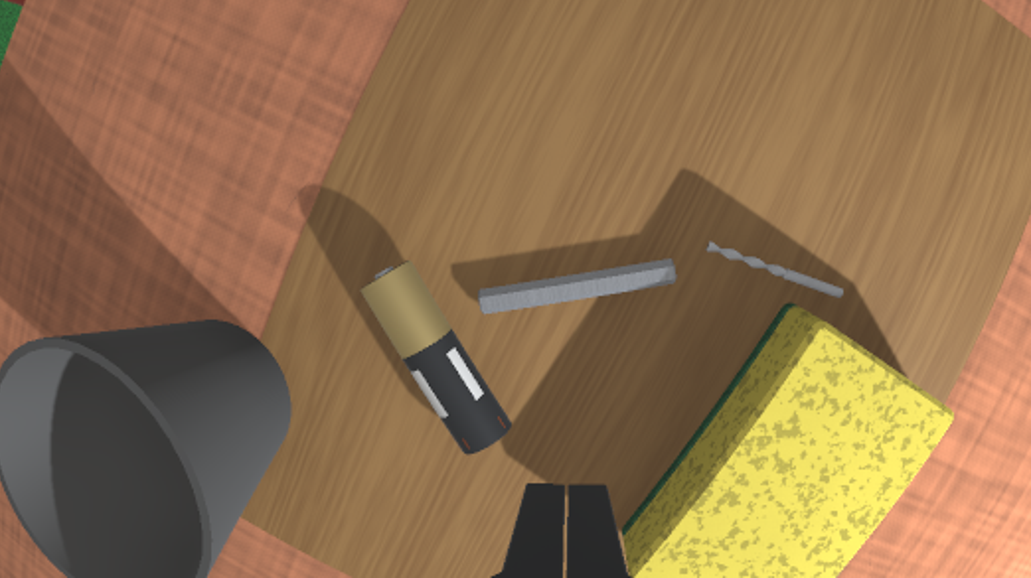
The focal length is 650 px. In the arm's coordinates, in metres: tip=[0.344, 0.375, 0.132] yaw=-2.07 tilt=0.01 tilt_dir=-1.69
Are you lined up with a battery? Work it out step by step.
Battery: pixel (435, 358)
Going straight down, the gripper lands at: (565, 367)
Gap right in the picture: about -0.044 m
Gap up in the picture: about 0.008 m
Picture right, in the arm's axes = (cos(yaw), sin(yaw)) = (cos(-2.07), sin(-2.07)) = (-0.479, -0.878)
Picture up, in the arm's axes = (-sin(yaw), cos(yaw)) = (0.878, -0.479)
Move = gap right * picture right + gap up * picture up = -0.044 * (-0.479, -0.878) + 0.008 * (0.878, -0.479) = (0.028, 0.035) m
New position = tip + move = (0.344, 0.375) + (0.028, 0.035) = (0.372, 0.410) m
Length of the move = sqrt(0.028^2 + 0.035^2) = 0.045 m
Lined up (within 0.02 m)? 0.045 >= 0.02, so no
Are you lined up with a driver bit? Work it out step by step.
Driver bit: pixel (577, 287)
Going straight down, the gripper lands at: (565, 367)
Gap right in the picture: about 0.004 m
Gap up in the picture: about 0.032 m
Picture right, in the arm's axes = (cos(yaw), sin(yaw)) = (cos(-2.07), sin(-2.07)) = (-0.479, -0.878)
Picture up, in the arm's axes = (-sin(yaw), cos(yaw)) = (0.878, -0.479)
Move = gap right * picture right + gap up * picture up = 0.004 * (-0.479, -0.878) + 0.032 * (0.878, -0.479) = (0.026, -0.019) m
New position = tip + move = (0.344, 0.375) + (0.026, -0.019) = (0.370, 0.356) m
Length of the move = sqrt(0.026^2 + (-0.019)^2) = 0.032 m
Lined up (within 0.02 m)? 0.032 >= 0.02, so no
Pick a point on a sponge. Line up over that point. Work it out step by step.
Sponge: pixel (789, 462)
Going straight down, the gripper lands at: (565, 367)
Gap right in the picture: about 0.077 m
Gap up in the picture: about -0.025 m
Picture right, in the arm's axes = (cos(yaw), sin(yaw)) = (cos(-2.07), sin(-2.07)) = (-0.479, -0.878)
Picture up, in the arm's axes = (-sin(yaw), cos(yaw)) = (0.878, -0.479)
Move = gap right * picture right + gap up * picture up = 0.077 * (-0.479, -0.878) + (-0.025) * (0.878, -0.479) = (-0.059, -0.056) m
New position = tip + move = (0.344, 0.375) + (-0.059, -0.056) = (0.285, 0.319) m
Length of the move = sqrt((-0.059)^2 + (-0.056)^2) = 0.081 m
Lined up already (within 0.02 m)? 0.081 >= 0.02, so no
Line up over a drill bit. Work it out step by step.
Drill bit: pixel (779, 271)
Going straight down, the gripper lands at: (565, 367)
Gap right in the picture: about 0.078 m
Gap up in the picture: about 0.037 m
Picture right, in the arm's axes = (cos(yaw), sin(yaw)) = (cos(-2.07), sin(-2.07)) = (-0.479, -0.878)
Picture up, in the arm's axes = (-sin(yaw), cos(yaw)) = (0.878, -0.479)
Move = gap right * picture right + gap up * picture up = 0.078 * (-0.479, -0.878) + 0.037 * (0.878, -0.479) = (-0.005, -0.086) m
New position = tip + move = (0.344, 0.375) + (-0.005, -0.086) = (0.339, 0.289) m
Length of the move = sqrt((-0.005)^2 + (-0.086)^2) = 0.086 m
Lined up already (within 0.02 m)? 0.086 >= 0.02, so no
